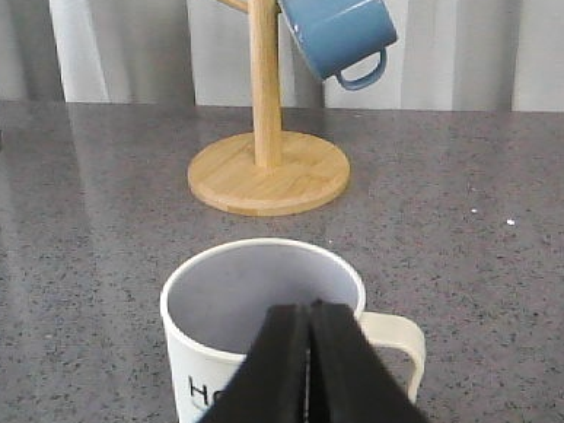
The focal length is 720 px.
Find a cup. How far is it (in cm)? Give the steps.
Location: (337, 18)
Edge pixels: (300, 50), (386, 12)
Size in the image = sqrt((386 - 300)^2 + (50 - 12)^2) = 94 px
Actual size: about 6.9 cm
Depth = focal length * actual size / size in the image = 720 * 6.9 / 94 = 52.9 cm
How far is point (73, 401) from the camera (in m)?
0.375
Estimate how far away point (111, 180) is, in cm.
59.0
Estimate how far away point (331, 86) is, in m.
0.712
